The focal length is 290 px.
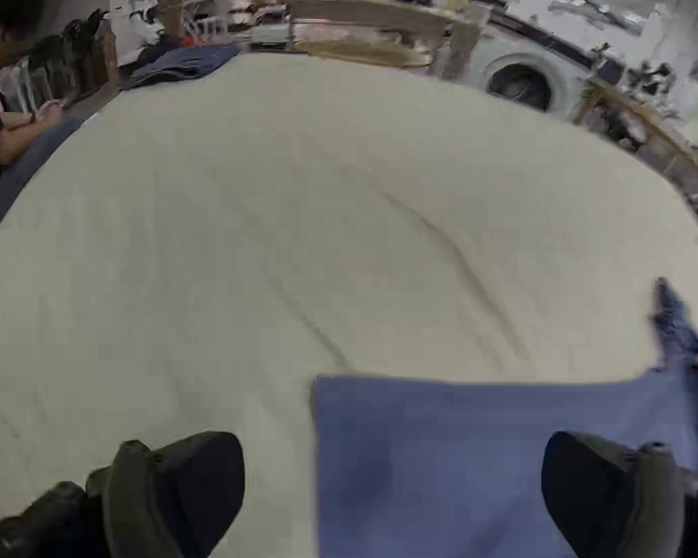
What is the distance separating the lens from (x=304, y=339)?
0.710ft

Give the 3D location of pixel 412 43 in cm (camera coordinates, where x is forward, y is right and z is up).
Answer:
(141.4, 33.7, 150.5)

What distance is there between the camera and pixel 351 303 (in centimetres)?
23.9

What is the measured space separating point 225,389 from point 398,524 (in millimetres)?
153

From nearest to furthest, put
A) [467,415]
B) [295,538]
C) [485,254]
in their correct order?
[295,538], [467,415], [485,254]

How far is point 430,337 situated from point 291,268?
0.436 ft

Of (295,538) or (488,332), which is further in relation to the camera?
(488,332)

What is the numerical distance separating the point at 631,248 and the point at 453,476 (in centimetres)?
52.1

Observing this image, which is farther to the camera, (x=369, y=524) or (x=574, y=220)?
(x=574, y=220)

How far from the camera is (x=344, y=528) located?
14.3cm

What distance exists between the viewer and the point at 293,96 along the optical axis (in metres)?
0.456

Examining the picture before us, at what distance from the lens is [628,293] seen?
291 millimetres

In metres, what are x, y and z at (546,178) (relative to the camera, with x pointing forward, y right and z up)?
(0.418, 0.348, 0.190)

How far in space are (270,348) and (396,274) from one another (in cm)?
12.8

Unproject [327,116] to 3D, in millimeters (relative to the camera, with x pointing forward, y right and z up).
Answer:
(420, -42, 260)

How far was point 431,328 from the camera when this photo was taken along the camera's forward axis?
0.234 meters

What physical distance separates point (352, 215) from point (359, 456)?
0.735 ft

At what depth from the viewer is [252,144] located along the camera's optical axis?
0.351 meters

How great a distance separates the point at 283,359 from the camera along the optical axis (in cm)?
20.6

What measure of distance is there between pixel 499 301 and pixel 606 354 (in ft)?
0.524

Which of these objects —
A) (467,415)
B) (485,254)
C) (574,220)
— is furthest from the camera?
(574,220)

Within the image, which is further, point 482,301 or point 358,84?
point 358,84

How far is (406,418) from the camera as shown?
0.612 ft
